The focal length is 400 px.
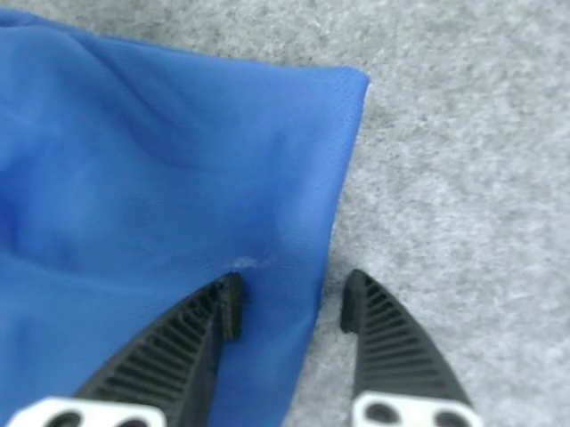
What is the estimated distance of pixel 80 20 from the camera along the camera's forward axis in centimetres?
18.1

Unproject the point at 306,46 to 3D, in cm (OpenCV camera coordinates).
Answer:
(1.0, -6.0, 15.0)

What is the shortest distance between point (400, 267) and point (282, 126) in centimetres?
6.1

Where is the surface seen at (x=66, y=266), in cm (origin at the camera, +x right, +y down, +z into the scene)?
(-7.3, 2.0, 14.0)

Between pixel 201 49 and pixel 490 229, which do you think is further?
pixel 201 49

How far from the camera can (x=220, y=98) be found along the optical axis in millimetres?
135

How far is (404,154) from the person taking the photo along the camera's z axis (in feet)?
0.449

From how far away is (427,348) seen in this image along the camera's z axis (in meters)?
0.091

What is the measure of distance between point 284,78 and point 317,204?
4.3 centimetres

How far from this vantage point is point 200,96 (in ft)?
0.447

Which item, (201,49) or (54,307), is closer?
(54,307)

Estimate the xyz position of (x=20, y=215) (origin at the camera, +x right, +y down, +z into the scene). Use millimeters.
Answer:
(-90, 2, 141)

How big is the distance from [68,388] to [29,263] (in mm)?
44

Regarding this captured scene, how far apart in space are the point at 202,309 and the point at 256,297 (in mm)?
24

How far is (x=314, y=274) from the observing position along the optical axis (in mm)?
131

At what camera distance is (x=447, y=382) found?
0.082m

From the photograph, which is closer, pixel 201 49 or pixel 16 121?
pixel 16 121

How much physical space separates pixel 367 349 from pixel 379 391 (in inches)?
0.50

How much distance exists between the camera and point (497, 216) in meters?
0.127

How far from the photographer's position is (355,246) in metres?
0.138
